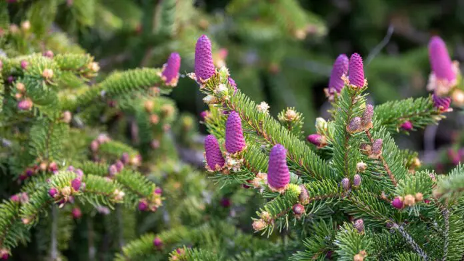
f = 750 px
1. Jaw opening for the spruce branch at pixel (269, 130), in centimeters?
My estimate is 2.6 cm.
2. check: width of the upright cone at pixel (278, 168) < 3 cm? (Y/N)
Y
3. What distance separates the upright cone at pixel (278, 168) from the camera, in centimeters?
It's roughly 63.7 cm from the lens.
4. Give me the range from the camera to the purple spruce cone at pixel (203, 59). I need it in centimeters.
That's 67.7 cm.
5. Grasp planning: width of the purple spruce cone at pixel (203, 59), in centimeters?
Best guess: 1.6 cm.
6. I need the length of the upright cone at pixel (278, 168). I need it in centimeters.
My estimate is 3.9 cm.
